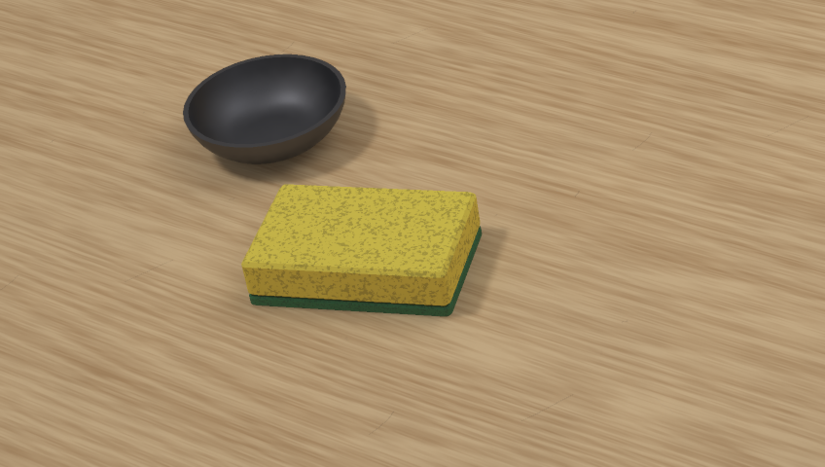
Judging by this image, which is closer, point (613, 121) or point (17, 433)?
point (17, 433)

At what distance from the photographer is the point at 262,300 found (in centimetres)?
103.0

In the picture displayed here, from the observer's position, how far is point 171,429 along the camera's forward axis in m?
0.970

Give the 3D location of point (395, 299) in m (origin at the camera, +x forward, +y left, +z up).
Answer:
(1.007, 0.008, -0.032)

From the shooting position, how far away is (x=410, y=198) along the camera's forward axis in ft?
3.419

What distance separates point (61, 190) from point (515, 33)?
27.6 centimetres

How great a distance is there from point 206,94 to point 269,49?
83mm

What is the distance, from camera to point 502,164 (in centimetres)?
110.1

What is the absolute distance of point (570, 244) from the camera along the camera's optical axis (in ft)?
3.405

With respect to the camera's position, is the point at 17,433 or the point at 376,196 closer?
the point at 17,433

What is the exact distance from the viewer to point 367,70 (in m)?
1.195

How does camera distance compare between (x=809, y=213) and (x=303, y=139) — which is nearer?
(x=809, y=213)

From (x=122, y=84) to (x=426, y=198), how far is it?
263 mm

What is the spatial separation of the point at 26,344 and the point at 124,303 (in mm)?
53

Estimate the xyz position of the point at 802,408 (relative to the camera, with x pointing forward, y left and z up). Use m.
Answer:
(0.920, -0.173, -0.077)

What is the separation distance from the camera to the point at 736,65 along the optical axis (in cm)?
114.4

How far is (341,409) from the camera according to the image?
3.162 ft
